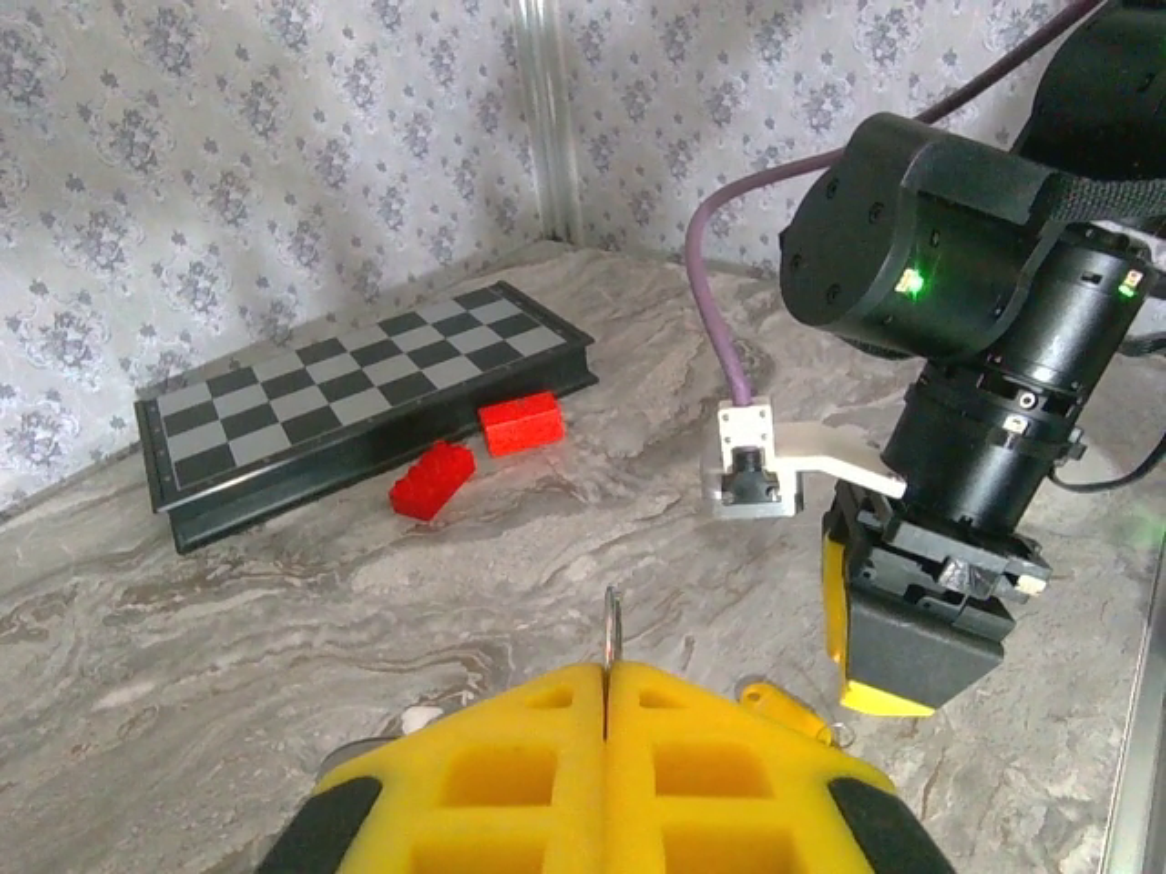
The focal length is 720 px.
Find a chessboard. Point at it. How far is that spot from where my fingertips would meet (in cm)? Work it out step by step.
Where the fingertips would meet: pixel (602, 707), depth ≈ 9.3 cm
Chessboard: pixel (245, 445), depth ≈ 53.4 cm
Forward = object depth - fingertip depth = 53.4 - 9.3 = 44.1 cm
Right of the fingertips ≈ -26.2 cm
Down from the fingertips ≈ -3.0 cm
Straight-line distance = √(forward² + right² + down²) = √(44.1² + (-26.2)² + (-3.0)²) = 51.4 cm
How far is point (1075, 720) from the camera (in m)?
0.339
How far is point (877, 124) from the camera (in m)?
0.222
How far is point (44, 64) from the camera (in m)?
0.529
